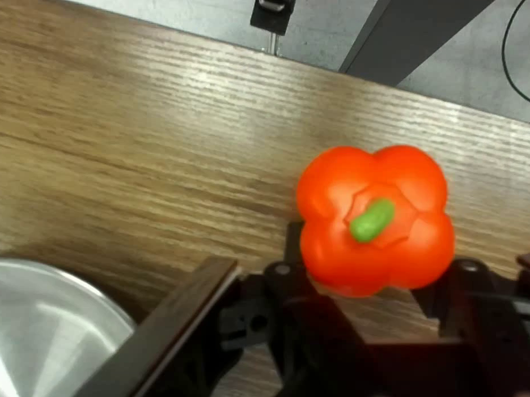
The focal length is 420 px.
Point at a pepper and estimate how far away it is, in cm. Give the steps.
Position in the image: (374, 265)
Opposite edges: (303, 225), (446, 213)
Size in the image = √((446 - 303)² + (225 - 213)²) = 144 px
Physical size ≈ 4.2 cm
Depth = focal length · physical size / size in the image = 420 · 4.2 / 144 = 12.2 cm
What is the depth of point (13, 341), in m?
0.172
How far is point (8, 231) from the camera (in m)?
0.172
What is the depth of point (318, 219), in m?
0.118
